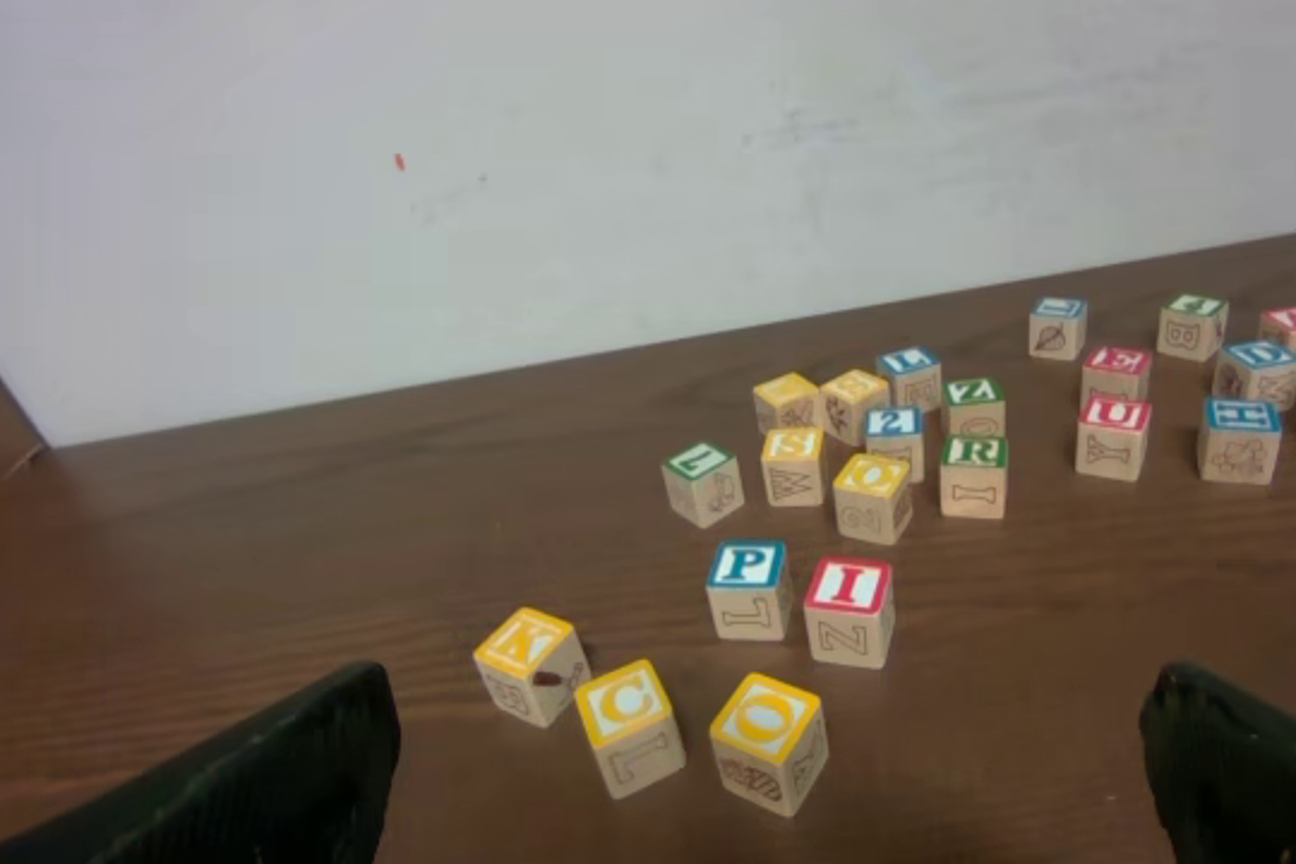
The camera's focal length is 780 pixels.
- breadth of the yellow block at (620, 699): 2.9cm
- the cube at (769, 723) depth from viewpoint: 26.2cm
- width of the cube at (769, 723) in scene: 4.0cm
